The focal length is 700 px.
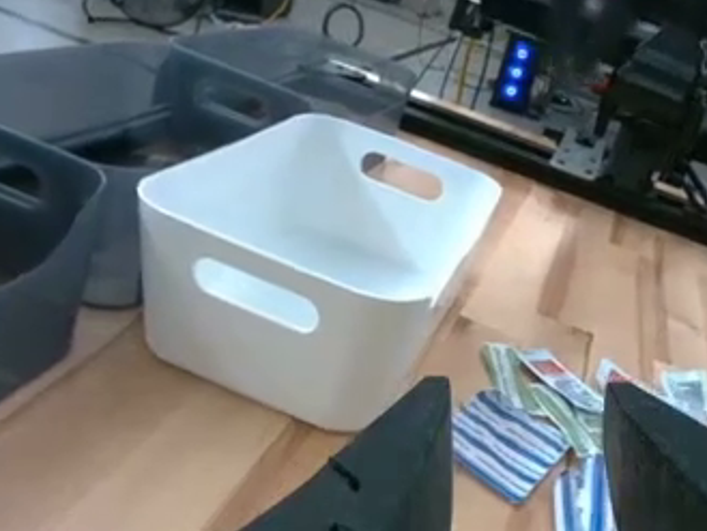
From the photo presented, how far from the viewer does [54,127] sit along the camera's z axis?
49.2cm

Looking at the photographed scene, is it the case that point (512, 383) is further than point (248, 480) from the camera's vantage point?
Yes

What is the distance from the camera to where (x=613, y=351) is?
46.0cm

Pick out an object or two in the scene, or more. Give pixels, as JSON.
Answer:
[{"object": "tray", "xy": [319, 261]}]

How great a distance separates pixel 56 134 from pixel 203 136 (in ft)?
0.377

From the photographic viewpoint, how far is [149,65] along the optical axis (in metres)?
0.558

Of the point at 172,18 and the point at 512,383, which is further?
the point at 172,18

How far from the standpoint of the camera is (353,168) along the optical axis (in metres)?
0.484

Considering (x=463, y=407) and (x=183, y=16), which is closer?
(x=463, y=407)

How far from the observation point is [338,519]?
0.064 m

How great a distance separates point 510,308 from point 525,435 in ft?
0.464

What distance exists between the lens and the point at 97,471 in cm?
29.9

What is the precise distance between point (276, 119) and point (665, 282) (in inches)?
13.82

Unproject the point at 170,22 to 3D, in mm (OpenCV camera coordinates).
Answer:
(-850, -1159, 3554)

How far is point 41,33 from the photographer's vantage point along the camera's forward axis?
3.103 metres

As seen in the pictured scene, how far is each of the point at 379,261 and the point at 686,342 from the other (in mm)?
238

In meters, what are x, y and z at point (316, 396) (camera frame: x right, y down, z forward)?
(-0.016, 0.061, 0.331)

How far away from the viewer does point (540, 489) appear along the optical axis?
1.085 feet
